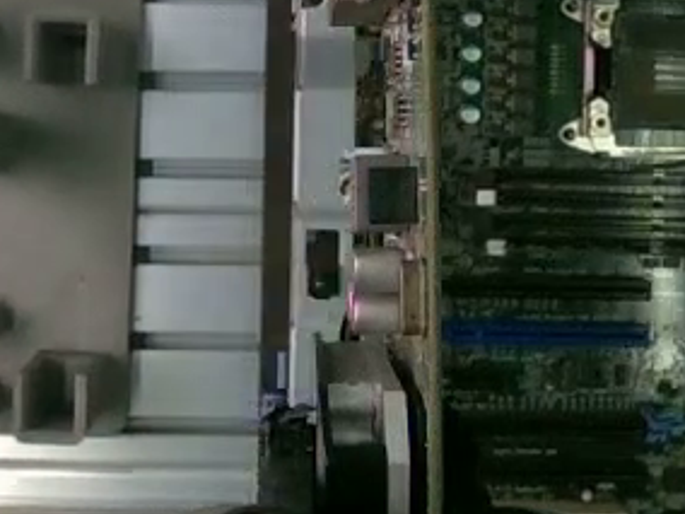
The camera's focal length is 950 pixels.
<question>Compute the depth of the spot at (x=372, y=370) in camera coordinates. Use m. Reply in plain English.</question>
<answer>From where the picture was taken, the spot at (x=372, y=370) is about 0.136 m away.</answer>
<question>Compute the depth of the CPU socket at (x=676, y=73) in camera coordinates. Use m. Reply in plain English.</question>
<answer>From where the picture was taken, the CPU socket at (x=676, y=73) is about 0.415 m away.</answer>
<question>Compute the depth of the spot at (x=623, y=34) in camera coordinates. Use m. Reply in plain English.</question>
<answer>From where the picture was taken, the spot at (x=623, y=34) is about 0.412 m away.</answer>
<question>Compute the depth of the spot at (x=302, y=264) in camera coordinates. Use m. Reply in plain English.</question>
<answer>From where the picture was taken, the spot at (x=302, y=264) is about 0.272 m away.</answer>
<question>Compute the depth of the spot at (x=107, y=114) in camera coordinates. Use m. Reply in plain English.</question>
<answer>From where the picture was taken, the spot at (x=107, y=114) is about 0.426 m away.</answer>
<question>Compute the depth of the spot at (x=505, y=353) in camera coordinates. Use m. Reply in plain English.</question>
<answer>From where the picture was taken, the spot at (x=505, y=353) is about 0.430 m away.</answer>
